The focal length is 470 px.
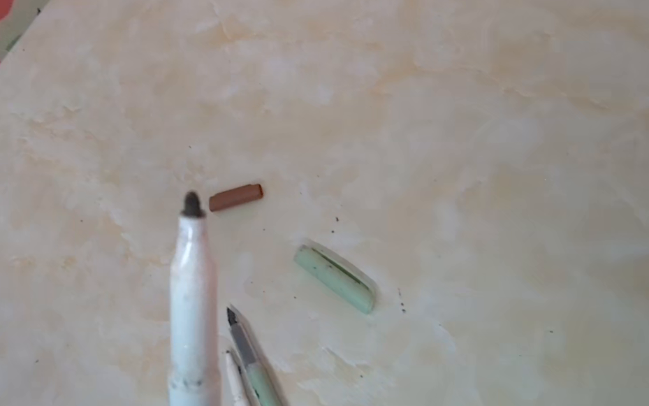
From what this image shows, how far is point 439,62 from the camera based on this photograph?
37.4 cm

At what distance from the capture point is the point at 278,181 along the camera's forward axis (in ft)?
1.195

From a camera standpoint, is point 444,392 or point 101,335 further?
point 101,335

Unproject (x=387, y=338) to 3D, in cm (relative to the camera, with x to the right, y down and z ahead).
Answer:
(3.4, 7.8, 31.4)

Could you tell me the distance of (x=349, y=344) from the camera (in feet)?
1.038

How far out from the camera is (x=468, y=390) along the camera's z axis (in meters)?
0.299

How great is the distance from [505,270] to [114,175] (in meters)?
0.306

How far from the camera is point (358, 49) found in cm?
39.2

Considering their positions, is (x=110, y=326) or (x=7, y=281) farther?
(x=7, y=281)

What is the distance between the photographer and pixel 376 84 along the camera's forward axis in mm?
377

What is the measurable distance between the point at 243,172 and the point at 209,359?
0.981 ft

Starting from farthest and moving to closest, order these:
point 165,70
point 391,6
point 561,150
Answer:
point 165,70 > point 391,6 > point 561,150

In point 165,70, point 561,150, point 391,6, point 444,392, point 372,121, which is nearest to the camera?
point 444,392

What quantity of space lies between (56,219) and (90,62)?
0.169 m

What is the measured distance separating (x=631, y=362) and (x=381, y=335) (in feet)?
0.390

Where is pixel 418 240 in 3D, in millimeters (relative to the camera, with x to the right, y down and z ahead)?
(55, 22, 332)

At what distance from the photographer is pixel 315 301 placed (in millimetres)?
329

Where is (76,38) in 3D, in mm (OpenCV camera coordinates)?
(-276, -174, 469)

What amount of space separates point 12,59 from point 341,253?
0.449 metres

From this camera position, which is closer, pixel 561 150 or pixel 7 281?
pixel 561 150

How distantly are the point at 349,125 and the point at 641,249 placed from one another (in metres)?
0.176

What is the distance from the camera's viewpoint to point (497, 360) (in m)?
0.302

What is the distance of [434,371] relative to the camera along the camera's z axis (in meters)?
0.305
